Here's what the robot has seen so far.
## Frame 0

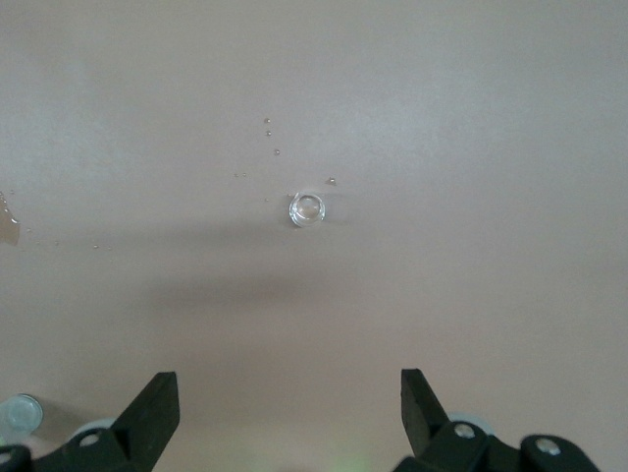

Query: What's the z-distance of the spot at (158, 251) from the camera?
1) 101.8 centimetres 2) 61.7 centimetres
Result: 2
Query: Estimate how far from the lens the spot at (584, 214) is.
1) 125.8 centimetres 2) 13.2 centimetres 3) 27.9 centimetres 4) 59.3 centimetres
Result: 4
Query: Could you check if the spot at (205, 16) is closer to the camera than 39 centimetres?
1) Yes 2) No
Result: 2
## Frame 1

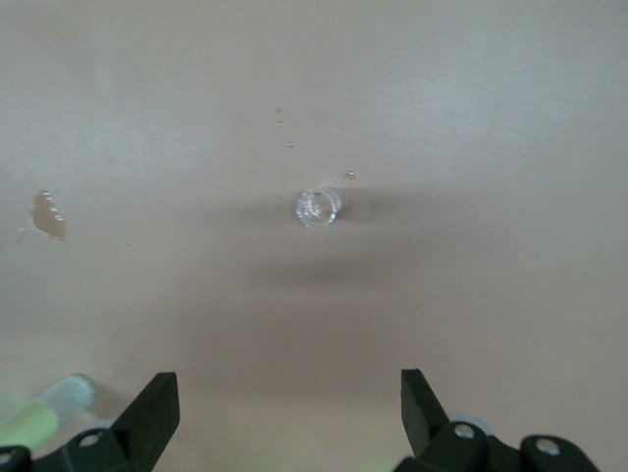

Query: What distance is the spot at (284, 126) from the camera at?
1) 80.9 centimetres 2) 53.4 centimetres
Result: 2
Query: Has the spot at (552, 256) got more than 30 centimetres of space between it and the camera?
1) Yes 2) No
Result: 1
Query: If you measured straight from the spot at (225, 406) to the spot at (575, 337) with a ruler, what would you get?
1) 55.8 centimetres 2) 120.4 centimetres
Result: 1
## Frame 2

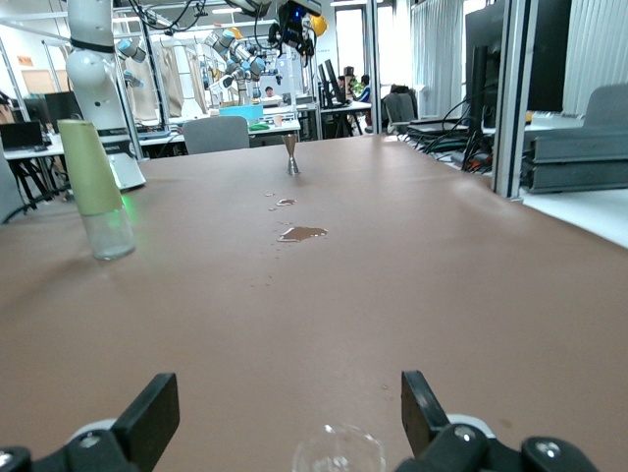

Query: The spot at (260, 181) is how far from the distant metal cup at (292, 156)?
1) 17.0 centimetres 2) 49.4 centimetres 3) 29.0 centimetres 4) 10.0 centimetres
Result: 1
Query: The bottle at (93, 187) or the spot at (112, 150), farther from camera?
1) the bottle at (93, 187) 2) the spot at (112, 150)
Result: 2
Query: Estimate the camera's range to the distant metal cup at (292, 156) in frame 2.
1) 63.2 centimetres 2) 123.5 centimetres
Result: 2
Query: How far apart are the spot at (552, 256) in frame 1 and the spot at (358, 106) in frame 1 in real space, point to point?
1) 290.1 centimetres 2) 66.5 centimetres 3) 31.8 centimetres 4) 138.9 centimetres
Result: 3
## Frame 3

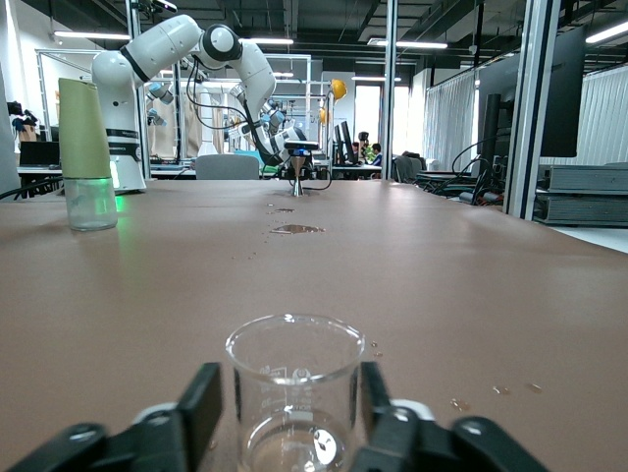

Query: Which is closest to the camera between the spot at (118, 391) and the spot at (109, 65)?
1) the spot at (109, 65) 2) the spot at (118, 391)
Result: 2
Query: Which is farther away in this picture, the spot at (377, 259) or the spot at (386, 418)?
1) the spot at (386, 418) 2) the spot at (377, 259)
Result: 2
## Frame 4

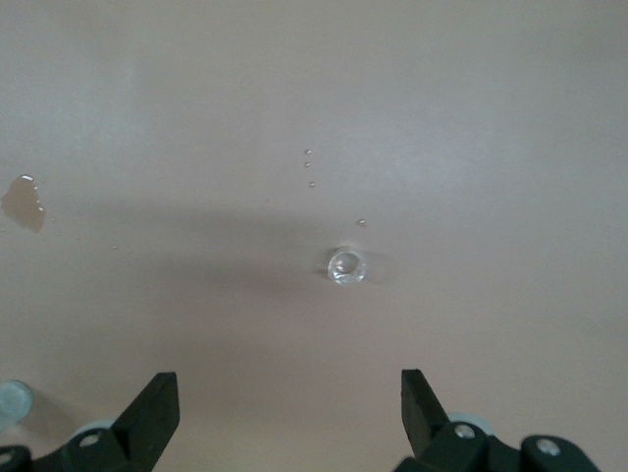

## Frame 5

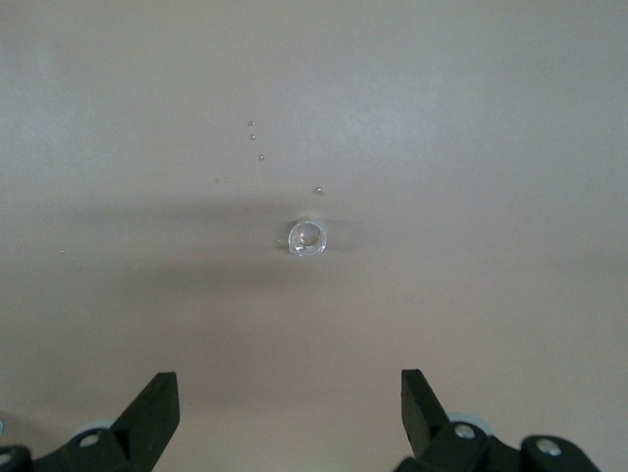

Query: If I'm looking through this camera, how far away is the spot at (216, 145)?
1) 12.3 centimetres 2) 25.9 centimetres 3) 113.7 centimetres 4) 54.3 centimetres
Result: 4
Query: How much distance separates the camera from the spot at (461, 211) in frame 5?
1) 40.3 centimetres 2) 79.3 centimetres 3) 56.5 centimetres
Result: 3
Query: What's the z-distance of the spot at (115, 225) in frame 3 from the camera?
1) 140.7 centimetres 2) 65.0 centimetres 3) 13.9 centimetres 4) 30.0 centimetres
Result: 2
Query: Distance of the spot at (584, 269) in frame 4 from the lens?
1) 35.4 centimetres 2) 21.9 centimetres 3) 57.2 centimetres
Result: 3
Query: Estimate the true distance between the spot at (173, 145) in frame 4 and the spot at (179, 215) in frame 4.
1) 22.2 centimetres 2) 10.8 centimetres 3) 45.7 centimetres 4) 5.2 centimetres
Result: 2
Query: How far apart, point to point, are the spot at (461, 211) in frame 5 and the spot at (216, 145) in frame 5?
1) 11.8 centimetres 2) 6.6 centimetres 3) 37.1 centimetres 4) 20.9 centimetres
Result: 3
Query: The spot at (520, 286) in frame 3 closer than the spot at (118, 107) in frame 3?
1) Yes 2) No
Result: 1
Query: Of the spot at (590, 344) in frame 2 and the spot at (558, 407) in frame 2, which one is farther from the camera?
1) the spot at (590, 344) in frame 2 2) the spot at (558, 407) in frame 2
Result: 1
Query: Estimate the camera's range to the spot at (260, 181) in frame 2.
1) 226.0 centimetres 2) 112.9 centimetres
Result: 2
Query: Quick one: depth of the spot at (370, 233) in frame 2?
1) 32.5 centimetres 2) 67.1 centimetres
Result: 2
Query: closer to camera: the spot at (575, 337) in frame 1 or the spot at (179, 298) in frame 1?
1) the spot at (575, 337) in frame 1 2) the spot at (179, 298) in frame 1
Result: 1
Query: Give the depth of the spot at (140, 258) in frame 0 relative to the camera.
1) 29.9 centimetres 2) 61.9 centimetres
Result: 2
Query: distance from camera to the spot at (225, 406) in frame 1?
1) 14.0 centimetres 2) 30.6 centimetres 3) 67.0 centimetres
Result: 3
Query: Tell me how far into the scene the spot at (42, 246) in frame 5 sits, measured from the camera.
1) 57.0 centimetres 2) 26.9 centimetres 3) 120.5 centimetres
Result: 1
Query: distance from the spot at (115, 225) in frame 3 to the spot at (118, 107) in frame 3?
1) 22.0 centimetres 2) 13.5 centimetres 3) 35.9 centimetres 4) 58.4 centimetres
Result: 4
